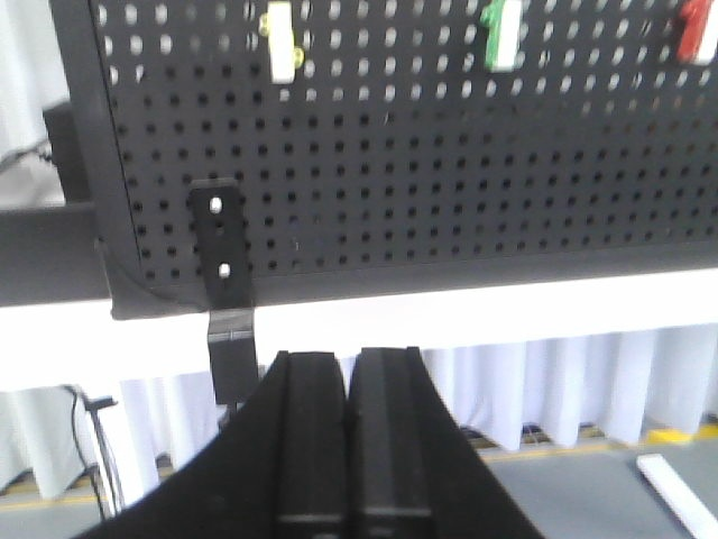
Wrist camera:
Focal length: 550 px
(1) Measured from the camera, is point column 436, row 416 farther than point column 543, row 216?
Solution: No.
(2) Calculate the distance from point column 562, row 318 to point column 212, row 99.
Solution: 274 mm.
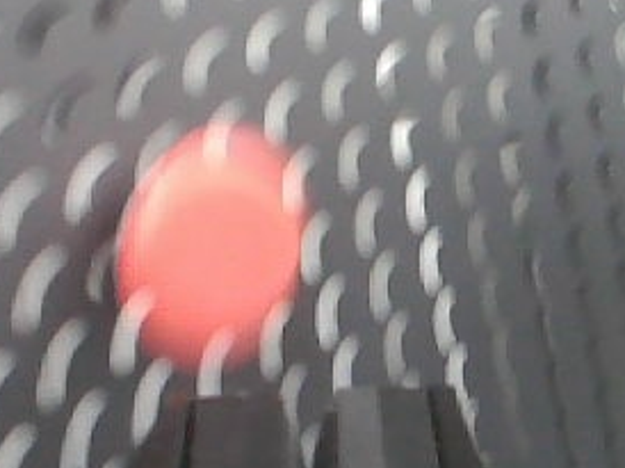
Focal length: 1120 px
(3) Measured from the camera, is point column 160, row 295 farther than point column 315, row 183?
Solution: No.
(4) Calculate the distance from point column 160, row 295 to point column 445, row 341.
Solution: 93 mm.
